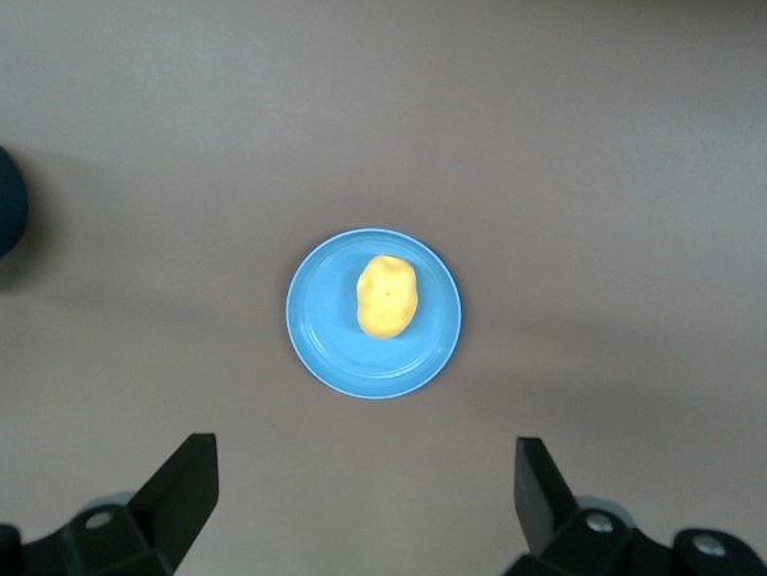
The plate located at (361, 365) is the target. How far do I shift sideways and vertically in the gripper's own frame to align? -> 0.035 m left, 0.112 m down.
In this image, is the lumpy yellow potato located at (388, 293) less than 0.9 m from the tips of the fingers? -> Yes.
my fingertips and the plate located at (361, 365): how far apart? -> 0.444 m.
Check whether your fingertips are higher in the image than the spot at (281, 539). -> Yes.
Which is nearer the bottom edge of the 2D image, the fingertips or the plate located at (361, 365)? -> The fingertips.
